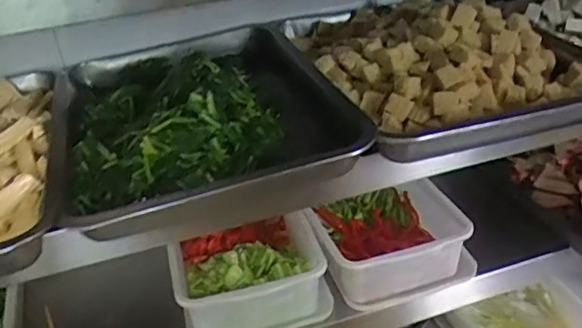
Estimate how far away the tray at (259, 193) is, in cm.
61.3
